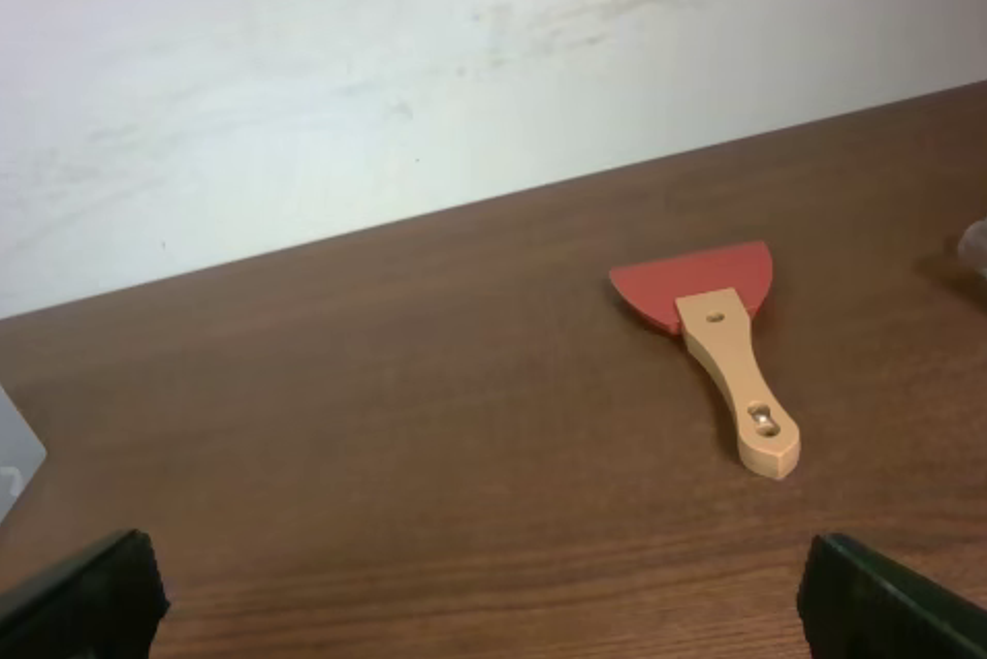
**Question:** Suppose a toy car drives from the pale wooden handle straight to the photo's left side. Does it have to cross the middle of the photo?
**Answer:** yes

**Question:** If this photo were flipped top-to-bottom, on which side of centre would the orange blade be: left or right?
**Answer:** right

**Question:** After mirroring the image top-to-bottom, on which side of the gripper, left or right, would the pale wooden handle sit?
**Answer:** right

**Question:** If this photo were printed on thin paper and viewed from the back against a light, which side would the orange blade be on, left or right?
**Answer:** left

